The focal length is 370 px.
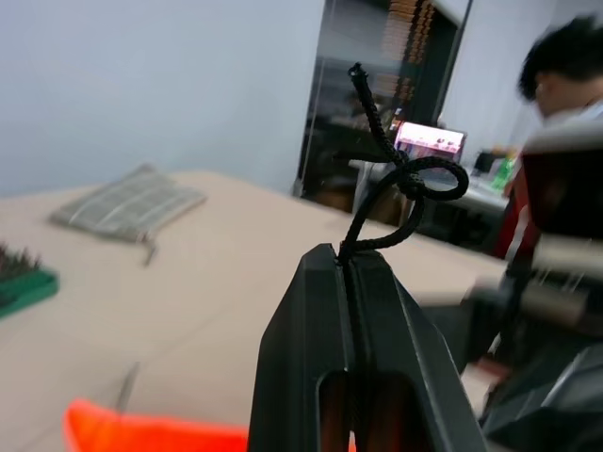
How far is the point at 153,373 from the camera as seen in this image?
260mm

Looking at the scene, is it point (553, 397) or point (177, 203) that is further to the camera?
point (177, 203)

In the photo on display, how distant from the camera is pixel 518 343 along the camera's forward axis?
0.12 metres

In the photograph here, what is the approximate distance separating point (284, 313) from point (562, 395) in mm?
71

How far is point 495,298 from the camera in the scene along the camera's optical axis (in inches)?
5.14

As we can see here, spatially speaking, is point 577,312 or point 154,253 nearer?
point 577,312

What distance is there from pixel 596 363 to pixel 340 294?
79 mm

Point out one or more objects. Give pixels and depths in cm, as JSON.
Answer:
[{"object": "person", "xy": [565, 66], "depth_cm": 85.1}]

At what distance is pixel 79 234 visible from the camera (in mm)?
452

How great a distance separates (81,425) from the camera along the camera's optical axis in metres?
0.21

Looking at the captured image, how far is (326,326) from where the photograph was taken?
0.208 feet

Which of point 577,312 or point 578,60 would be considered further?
point 578,60

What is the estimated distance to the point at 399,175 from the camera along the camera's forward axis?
0.330ft

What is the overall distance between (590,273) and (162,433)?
0.22 m

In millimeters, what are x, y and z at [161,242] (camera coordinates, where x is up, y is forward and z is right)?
(-22, 464, -173)

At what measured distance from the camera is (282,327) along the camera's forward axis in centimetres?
6.7

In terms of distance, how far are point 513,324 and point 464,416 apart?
0.09 metres

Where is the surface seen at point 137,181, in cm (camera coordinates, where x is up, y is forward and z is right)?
(6.7, 56.6, -24.9)
